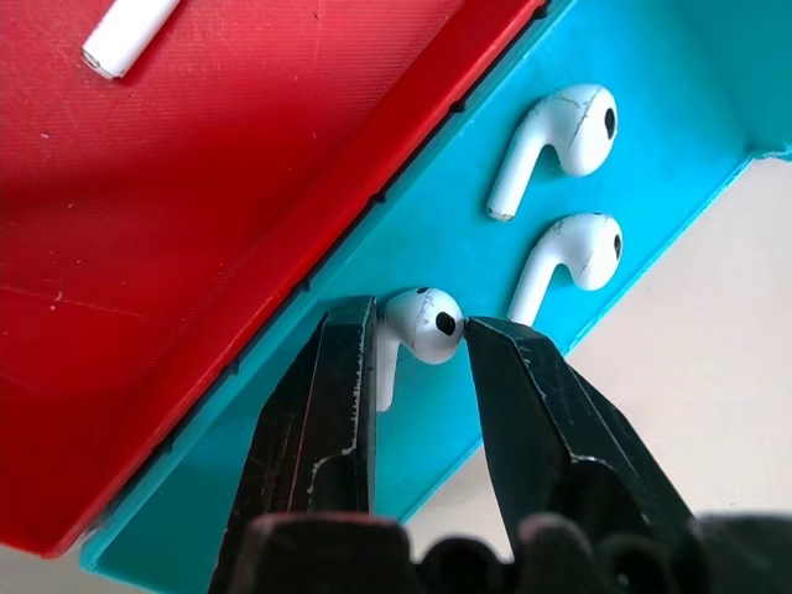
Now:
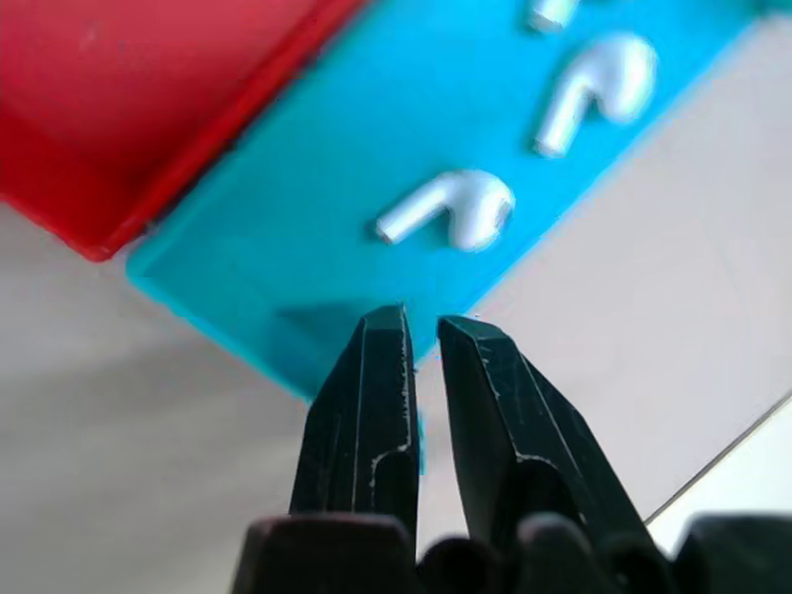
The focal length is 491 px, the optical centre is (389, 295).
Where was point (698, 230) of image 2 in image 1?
[726, 383]
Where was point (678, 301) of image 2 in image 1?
[701, 454]
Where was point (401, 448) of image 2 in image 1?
on the gripper
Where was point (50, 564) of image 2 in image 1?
out of view
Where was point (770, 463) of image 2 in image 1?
out of view
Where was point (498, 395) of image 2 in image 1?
on the gripper
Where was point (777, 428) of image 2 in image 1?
out of view
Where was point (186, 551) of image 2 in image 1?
out of view
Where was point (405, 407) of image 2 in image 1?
on the gripper
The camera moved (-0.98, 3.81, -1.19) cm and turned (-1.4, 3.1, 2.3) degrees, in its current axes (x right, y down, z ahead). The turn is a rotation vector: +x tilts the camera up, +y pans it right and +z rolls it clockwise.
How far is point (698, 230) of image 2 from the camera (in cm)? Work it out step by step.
Same point in image 1: (726, 383)
Lens distortion: small
Without the rotation = (726, 383) rotated by (1.4, -3.1, -2.3) degrees = (690, 355)
Shift in y = 355 - 230 = 125 px
Pixels from centre = 355 - 295 = 60 px
Depth = (focal length * move down - pixels from centre * move ahead) / shift = (491 * 3.81 - 60 * (-1.19)) / 125 = (1870.71 - (-71.4)) / 125 = 1942.11 / 125 = 15.5 cm
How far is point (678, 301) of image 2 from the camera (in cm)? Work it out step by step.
Same point in image 1: (701, 454)
Lens distortion: small
Without the rotation = (701, 454) rotated by (1.4, -3.1, -2.3) degrees = (668, 424)
Shift in y = 424 - 301 = 123 px
Pixels from centre = 424 - 295 = 129 px
Depth = (focal length * move down - pixels from centre * move ahead) / shift = (491 * 3.81 - 129 * (-1.19)) / 123 = (1870.71 - (-153.51)) / 123 = 2024.22 / 123 = 16.5 cm
